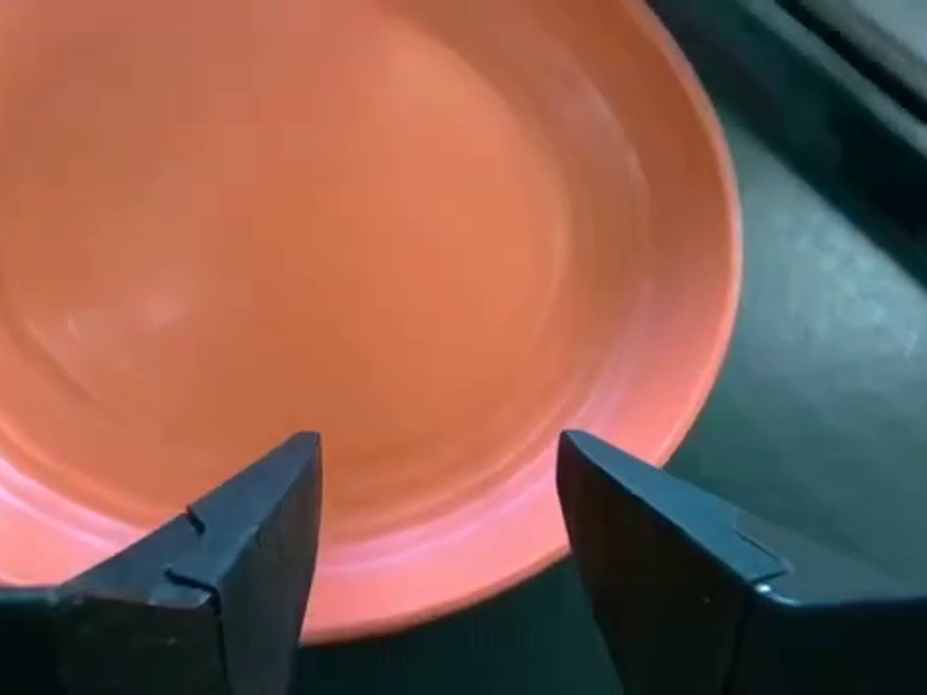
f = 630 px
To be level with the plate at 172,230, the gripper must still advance 82 mm.
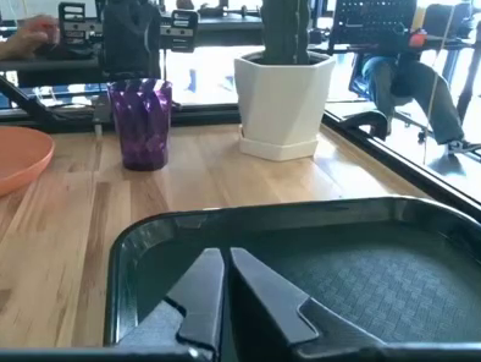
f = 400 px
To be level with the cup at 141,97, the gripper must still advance 426 mm.
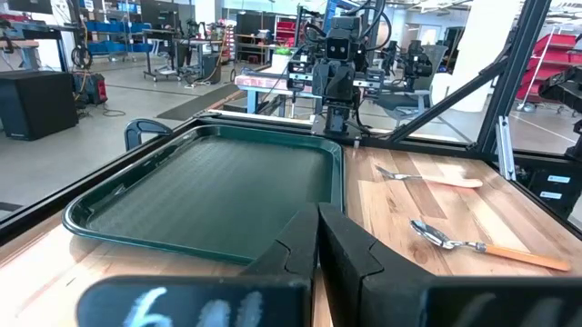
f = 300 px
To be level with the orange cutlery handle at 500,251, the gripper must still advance 226 mm.
